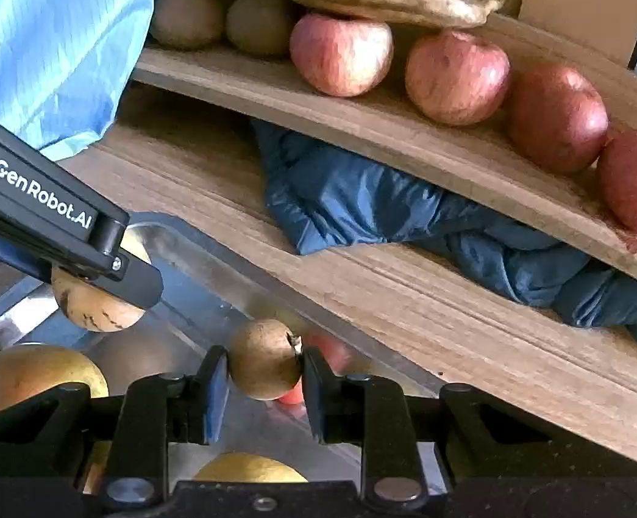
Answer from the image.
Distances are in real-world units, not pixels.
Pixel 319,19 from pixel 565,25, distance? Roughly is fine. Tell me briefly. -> They're about 170 millimeters apart.
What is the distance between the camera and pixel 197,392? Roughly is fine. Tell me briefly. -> Pixel 197,392 sits about 98 millimeters away.
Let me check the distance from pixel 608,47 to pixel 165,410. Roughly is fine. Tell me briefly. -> Best guess: 328 millimeters.
